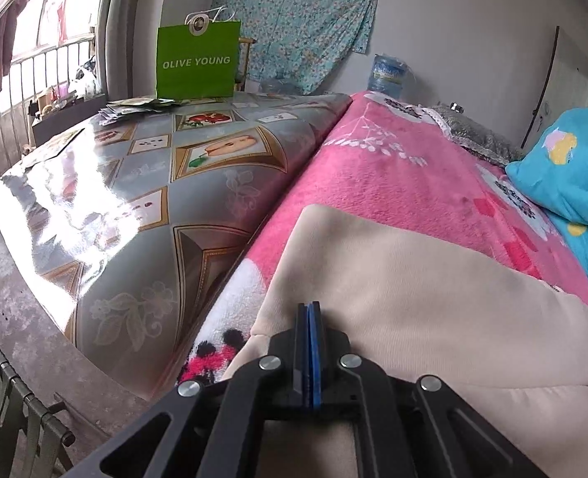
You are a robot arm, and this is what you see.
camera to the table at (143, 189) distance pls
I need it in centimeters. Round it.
That's 22 cm.
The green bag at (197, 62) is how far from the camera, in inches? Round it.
Looks like 20 in.
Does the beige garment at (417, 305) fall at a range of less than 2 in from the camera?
No.
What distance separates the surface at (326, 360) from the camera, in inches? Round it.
Estimated at 3 in.
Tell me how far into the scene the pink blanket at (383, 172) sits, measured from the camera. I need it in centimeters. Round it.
Maybe 26 cm.
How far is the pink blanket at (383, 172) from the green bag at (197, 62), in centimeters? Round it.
About 57 cm, straight-line.
